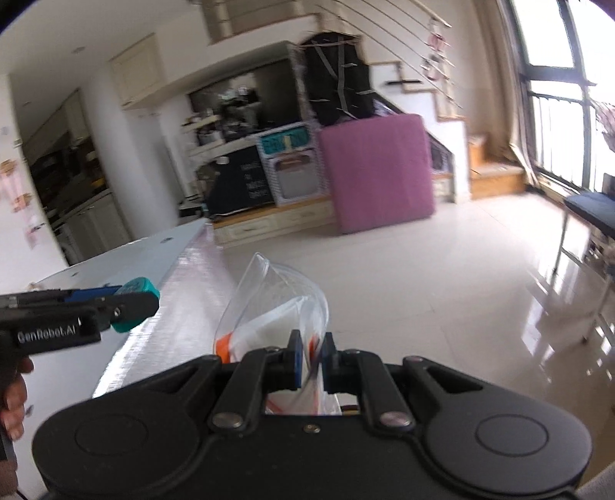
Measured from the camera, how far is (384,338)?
1161mm

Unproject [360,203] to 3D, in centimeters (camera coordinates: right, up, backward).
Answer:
(30.5, 42.9, -186.9)

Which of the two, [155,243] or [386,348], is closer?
[155,243]

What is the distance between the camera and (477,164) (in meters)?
2.069

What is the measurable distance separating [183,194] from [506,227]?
2723 mm

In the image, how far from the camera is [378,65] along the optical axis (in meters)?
1.541

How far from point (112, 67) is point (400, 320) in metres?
2.689

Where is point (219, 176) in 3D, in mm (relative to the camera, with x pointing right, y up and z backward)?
(-740, 715, -2081)

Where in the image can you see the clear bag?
(277,303)

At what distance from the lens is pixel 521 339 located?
92.1 cm

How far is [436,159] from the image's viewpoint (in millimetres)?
1903

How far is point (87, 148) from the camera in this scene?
6.214ft

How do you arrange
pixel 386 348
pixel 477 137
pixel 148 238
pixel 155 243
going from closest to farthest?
pixel 155 243 < pixel 148 238 < pixel 386 348 < pixel 477 137

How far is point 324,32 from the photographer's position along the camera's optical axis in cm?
141.1

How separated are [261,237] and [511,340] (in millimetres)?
1886

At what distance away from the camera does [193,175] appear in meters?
2.450

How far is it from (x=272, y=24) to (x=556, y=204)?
99.67 inches
